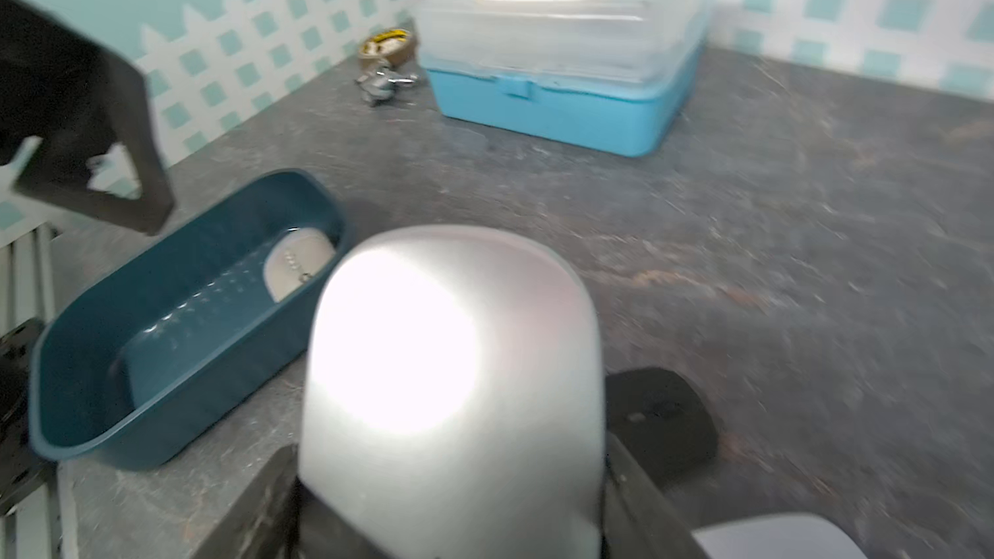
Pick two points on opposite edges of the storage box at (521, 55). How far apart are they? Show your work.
Actual span ≈ 27.1 cm
Edges: (420, 60), (701, 47)
Span in the image = √((701 − 420)² + (60 − 47)²) = 281 px
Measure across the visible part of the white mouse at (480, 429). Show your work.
Actual span ≈ 5.4 cm
Edges: (302, 429), (604, 429)
Span in the image = 604 − 302 = 302 px
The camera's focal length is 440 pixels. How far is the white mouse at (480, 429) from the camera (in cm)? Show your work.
Depth = focal length × actual span / span in the image = 440 × 5.4 / 302 = 7.9 cm
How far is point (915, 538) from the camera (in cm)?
20.4
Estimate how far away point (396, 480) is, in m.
0.07
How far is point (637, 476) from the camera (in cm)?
8.2
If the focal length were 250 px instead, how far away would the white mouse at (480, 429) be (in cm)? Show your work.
Depth = focal length × actual span / span in the image = 250 × 5.4 / 302 = 4.5 cm
